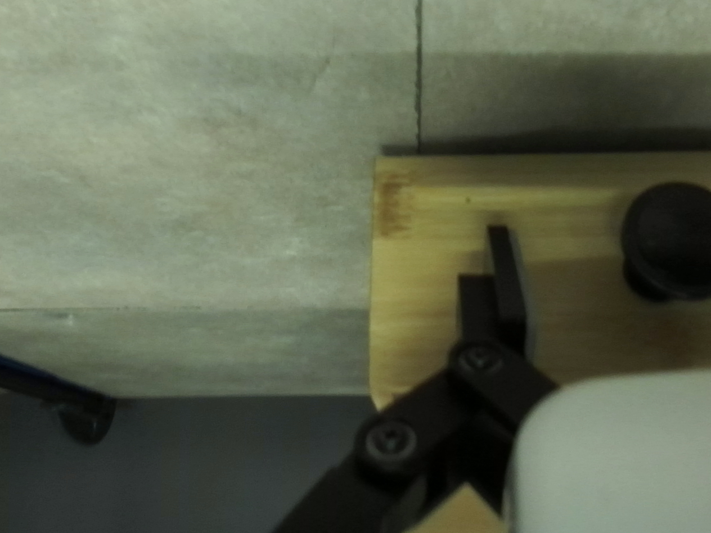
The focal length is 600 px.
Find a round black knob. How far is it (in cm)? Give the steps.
Pixel: (685, 238)
Edge pixels: (684, 183), (688, 299)
Span in the image = √((688 - 684)² + (299 - 183)²) = 116 px
True span ≈ 3.2 cm
Depth = focal length × true span / span in the image = 600 × 3.2 / 116 = 16.6 cm
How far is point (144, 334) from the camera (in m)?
0.399
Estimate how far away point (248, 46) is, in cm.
15.0
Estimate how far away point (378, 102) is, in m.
0.171
